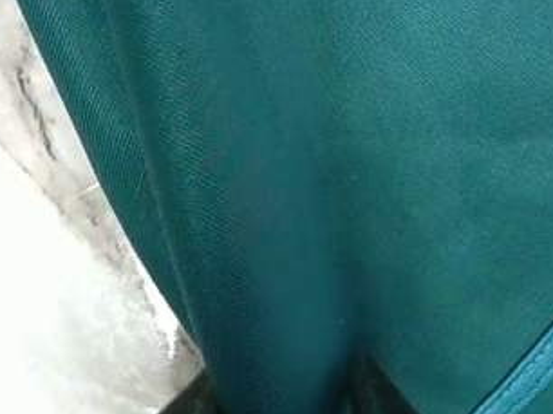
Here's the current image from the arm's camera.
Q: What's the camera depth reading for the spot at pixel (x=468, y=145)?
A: 0.13 m
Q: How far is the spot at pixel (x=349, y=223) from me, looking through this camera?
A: 0.14 m
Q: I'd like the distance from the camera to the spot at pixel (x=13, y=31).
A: 0.13 m
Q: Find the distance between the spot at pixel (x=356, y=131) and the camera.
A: 0.13 m
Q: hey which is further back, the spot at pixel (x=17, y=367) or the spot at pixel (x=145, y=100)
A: the spot at pixel (x=17, y=367)
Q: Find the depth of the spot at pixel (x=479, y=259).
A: 0.14 m
